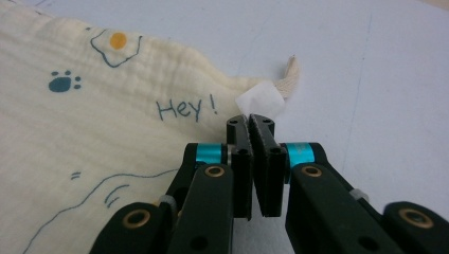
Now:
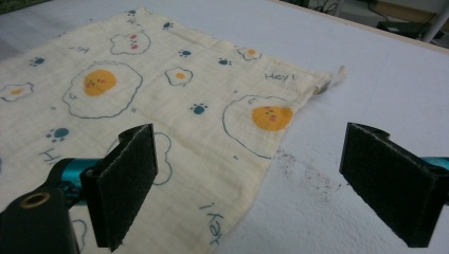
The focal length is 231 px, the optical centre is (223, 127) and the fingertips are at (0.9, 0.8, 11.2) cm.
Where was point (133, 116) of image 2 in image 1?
out of view
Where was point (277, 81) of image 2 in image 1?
[183, 123]
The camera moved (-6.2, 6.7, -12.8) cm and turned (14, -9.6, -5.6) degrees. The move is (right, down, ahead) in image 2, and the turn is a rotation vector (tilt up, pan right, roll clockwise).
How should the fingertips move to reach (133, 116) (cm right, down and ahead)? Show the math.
Match in image 1: out of view, so can't triangulate
Estimated depth ~ 20.2 cm
Right of the camera = (x - centre x) * depth / focal length = (133 - 223) * 20.2 / 231 = -7.9 cm
Down from the camera = (y - centre y) * depth / focal length = (116 - 127) * 20.2 / 231 = -1.0 cm
Offset = (right, down, depth) - fingertips = (-7.9, -1.0, 20.2) - (0.9, 0.8, 11.2) = (-8.8, -1.8, 9.0) cm
Is that point where the fingertips would close? no
